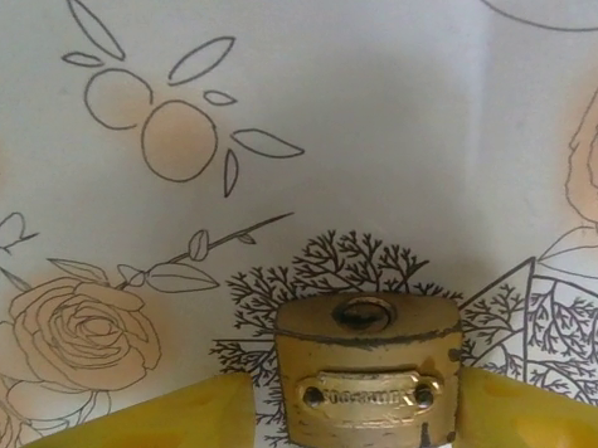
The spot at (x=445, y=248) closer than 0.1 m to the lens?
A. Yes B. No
A

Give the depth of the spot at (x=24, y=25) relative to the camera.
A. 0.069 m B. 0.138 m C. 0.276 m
A

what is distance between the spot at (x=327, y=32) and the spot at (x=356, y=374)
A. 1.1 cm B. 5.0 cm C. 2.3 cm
B

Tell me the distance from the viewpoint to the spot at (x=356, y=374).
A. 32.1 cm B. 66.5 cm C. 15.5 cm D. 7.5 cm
D

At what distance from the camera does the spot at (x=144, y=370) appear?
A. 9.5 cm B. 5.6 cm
A

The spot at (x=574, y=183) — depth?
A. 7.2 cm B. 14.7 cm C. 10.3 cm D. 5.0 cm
A

